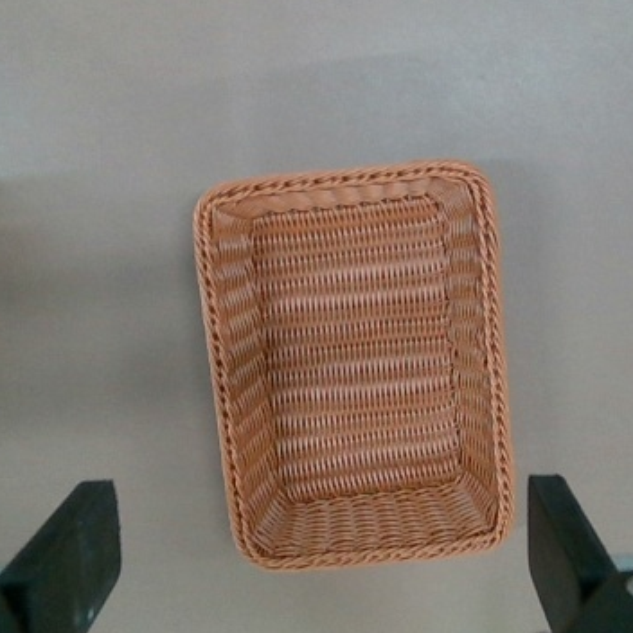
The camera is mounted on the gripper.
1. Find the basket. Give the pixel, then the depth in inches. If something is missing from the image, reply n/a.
(349, 184), 22.6 in
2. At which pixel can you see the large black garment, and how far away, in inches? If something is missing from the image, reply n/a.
n/a
